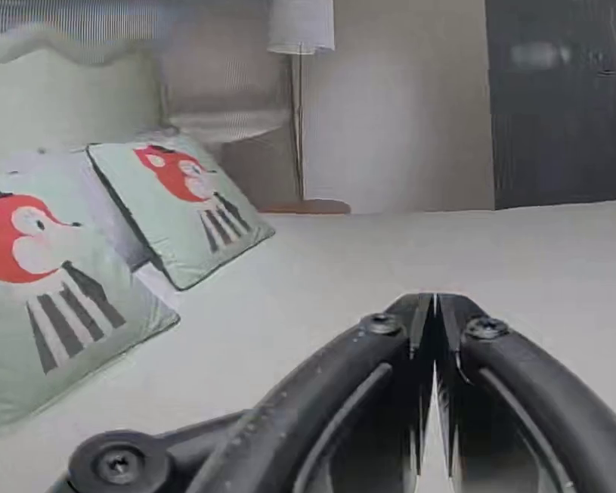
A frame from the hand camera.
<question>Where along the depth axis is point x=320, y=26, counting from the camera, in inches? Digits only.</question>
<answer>81.5</answer>
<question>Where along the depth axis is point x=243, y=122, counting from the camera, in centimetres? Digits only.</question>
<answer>233.4</answer>
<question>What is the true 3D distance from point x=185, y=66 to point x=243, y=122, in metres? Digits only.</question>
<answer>0.584</answer>
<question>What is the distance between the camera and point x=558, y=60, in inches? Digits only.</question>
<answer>90.4</answer>
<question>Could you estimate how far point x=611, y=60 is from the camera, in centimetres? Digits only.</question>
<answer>216.6</answer>
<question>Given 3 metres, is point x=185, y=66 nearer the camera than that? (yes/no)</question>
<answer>Yes.</answer>
